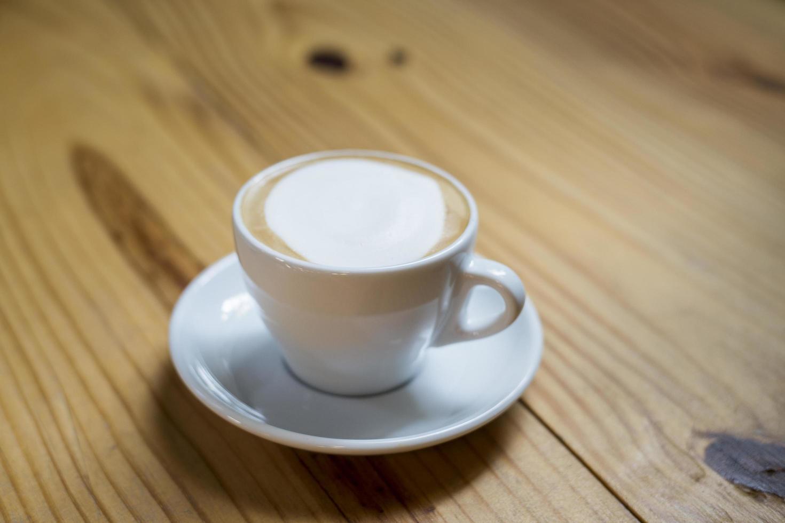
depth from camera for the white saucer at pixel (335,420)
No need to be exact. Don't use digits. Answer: forty-one centimetres
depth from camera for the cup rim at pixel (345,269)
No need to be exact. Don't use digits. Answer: thirty-eight centimetres
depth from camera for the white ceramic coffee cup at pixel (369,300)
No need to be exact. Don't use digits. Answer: thirty-eight centimetres
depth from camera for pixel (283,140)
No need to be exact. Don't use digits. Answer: fifty-nine centimetres
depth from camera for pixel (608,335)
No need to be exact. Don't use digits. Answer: forty-seven centimetres
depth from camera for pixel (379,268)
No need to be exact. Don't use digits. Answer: thirty-eight centimetres
